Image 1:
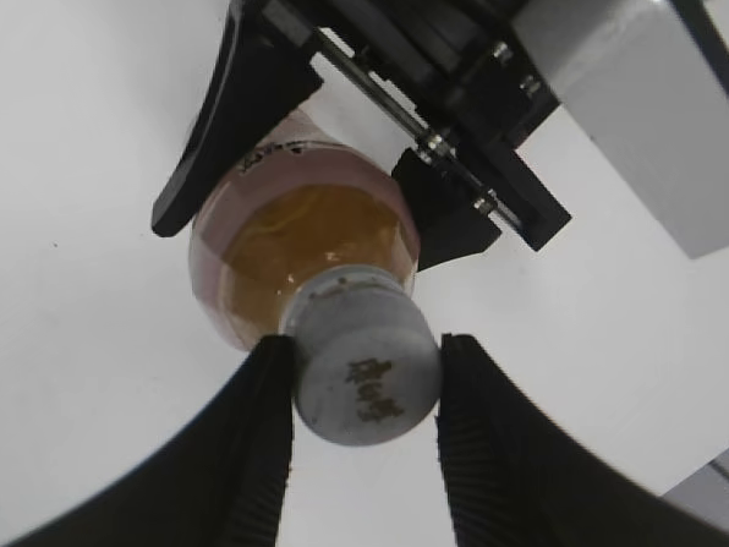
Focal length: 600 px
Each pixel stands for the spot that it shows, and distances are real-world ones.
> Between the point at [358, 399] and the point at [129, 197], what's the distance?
233 millimetres
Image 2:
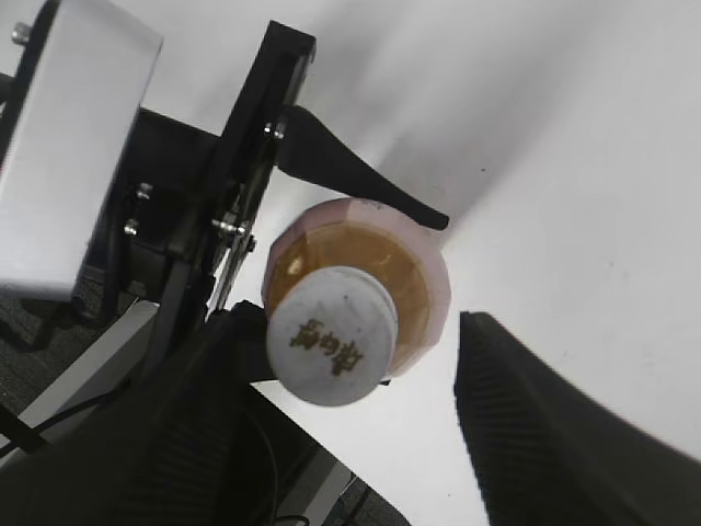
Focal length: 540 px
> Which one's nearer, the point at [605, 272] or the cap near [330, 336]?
the cap near [330, 336]
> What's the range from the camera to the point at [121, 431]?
76 millimetres
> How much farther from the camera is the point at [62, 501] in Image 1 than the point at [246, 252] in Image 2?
114 millimetres
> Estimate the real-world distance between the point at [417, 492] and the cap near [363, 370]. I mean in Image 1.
339 millimetres
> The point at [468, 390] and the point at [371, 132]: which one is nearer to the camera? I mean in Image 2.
the point at [468, 390]
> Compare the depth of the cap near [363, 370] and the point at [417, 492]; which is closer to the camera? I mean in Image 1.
the cap near [363, 370]
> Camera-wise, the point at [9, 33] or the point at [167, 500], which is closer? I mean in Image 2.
the point at [167, 500]
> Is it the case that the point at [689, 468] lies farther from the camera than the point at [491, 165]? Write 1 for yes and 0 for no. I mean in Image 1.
1
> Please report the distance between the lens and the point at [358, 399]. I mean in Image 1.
107 millimetres
